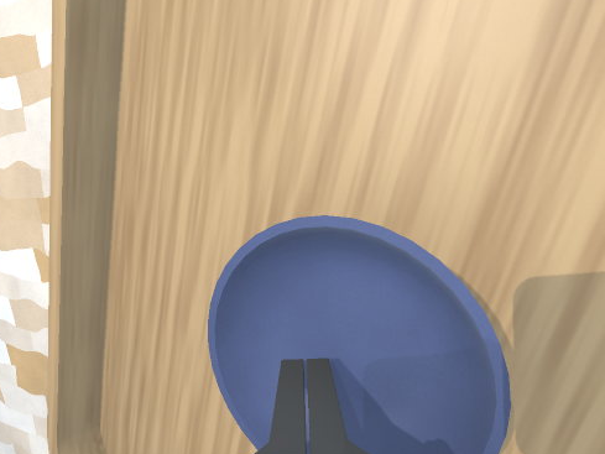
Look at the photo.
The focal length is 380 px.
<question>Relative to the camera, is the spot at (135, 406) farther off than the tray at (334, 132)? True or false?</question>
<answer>True</answer>
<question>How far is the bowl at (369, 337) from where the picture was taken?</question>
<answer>12.3cm</answer>
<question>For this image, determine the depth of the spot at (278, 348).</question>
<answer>13.7cm</answer>
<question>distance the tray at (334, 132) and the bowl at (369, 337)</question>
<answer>6.6cm</answer>
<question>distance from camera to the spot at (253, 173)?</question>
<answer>13.6cm</answer>
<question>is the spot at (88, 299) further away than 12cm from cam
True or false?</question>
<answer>True</answer>
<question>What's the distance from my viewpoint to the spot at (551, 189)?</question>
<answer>9.8cm</answer>
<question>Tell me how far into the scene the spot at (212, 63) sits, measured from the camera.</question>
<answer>13.5cm</answer>
